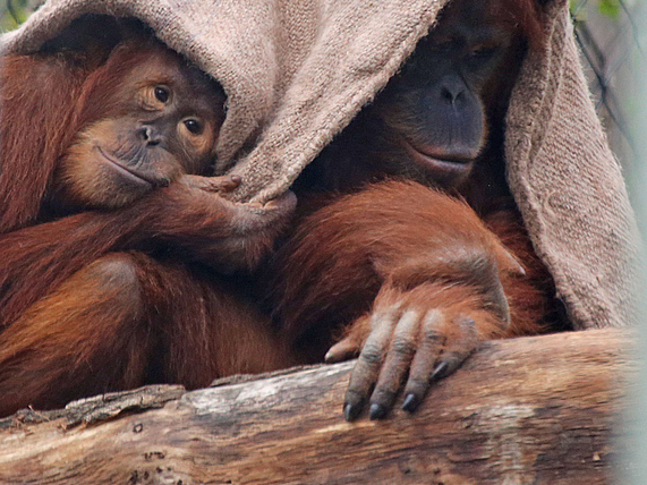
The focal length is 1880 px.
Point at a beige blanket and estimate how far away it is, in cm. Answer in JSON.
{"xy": [352, 33], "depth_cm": 235.8}
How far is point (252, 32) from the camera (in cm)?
236.3
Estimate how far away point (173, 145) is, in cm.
231.7
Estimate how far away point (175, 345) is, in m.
2.231
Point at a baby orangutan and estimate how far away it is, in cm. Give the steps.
Location: (118, 227)
Edges: (104, 19), (125, 386)
Size in the image = √((125 − 104)² + (386 − 19)²) = 368 px
True size ≈ 44.0 cm
Distance = focal length × true size / size in the image = 1880 × 44.0 / 368 = 224.8 cm
